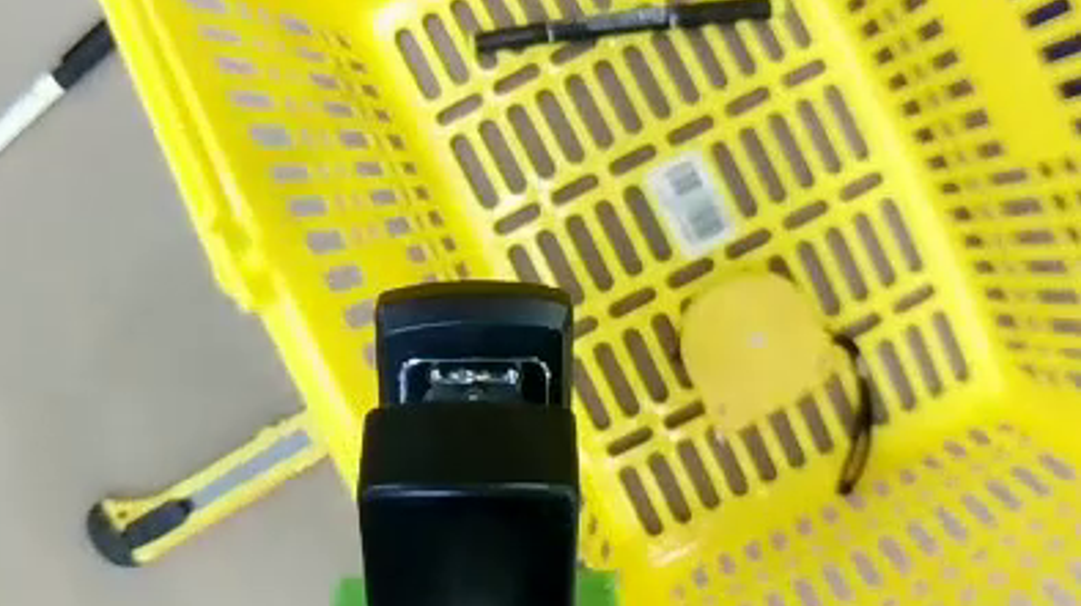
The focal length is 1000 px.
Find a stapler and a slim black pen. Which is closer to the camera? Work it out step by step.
Stapler: at (470, 525), depth ≈ 11.2 cm
Slim black pen: at (629, 26), depth ≈ 39.6 cm
Depths: 11.2 < 39.6
Closer: stapler
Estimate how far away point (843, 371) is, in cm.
40.8
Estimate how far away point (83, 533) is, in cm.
47.2
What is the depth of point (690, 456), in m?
0.422
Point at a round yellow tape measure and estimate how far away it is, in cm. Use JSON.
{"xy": [758, 349], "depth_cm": 39.1}
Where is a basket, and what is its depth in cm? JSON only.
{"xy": [305, 154], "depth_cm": 30.1}
